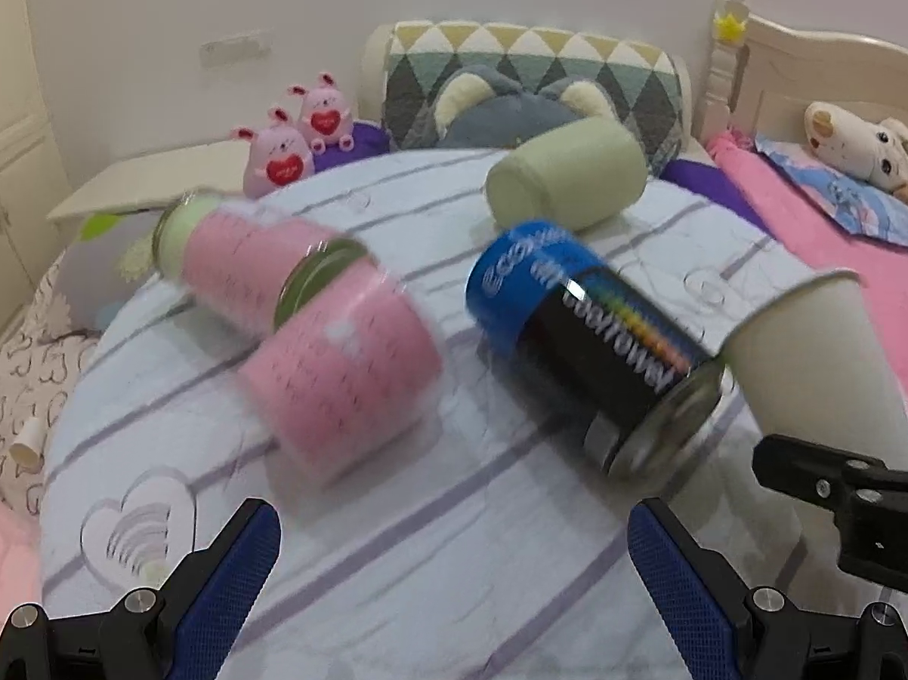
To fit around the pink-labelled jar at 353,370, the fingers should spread 6.7 cm.
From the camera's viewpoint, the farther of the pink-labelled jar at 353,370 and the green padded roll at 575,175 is the green padded roll.
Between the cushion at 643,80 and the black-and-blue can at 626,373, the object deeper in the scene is the cushion.
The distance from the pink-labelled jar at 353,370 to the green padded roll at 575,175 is 20.6 cm.
